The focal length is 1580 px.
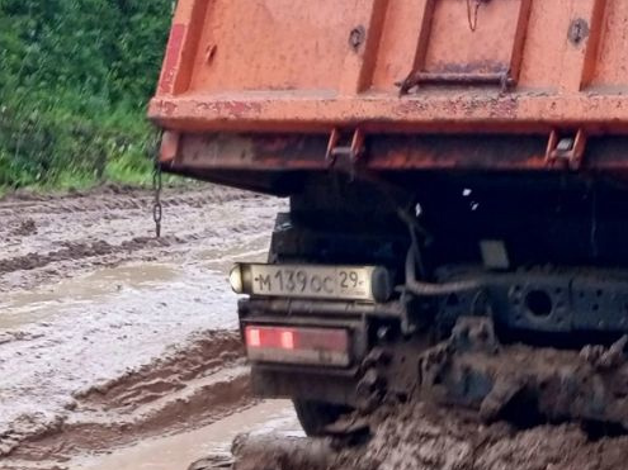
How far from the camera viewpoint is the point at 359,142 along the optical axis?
5245mm

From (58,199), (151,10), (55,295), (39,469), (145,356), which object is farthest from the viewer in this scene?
(151,10)

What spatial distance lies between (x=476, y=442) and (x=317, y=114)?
1235mm

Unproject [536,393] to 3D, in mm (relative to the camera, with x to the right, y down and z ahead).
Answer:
(763, 547, 5406)

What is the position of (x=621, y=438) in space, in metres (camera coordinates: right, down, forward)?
(1.04, 0.69, 5.29)

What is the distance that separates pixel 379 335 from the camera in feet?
18.9

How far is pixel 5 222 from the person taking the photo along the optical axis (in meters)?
13.3

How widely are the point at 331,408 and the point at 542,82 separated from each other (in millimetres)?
1815

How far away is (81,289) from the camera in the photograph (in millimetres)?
10524

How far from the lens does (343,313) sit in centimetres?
579

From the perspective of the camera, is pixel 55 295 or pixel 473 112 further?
pixel 55 295

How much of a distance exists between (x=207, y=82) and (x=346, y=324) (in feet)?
3.32

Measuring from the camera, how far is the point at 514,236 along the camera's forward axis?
18.7 feet

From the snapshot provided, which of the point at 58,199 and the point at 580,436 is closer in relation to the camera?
the point at 580,436

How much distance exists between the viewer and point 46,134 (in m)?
19.0

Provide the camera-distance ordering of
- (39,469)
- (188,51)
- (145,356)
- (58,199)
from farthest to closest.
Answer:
(58,199), (145,356), (39,469), (188,51)

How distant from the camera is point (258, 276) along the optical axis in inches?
235

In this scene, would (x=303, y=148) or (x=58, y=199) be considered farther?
(x=58, y=199)

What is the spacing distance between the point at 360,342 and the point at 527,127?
1205mm

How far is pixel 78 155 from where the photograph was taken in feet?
62.3

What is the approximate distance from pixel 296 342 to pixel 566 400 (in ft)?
3.53

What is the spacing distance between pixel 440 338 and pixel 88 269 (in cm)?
598

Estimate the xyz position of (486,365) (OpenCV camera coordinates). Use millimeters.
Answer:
(601, 456, 5490)
